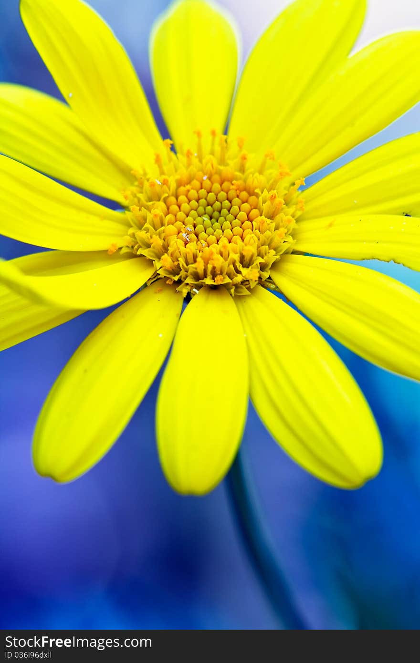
The camera is separated from the yellow petal at pixel (204, 395) by 0.07 m.
The camera is separated from the flower stem by 0.09 m.
The camera is separated from the point at (143, 219) by 0.09 m.
The camera is separated from the point at (62, 554) by 0.10 m.
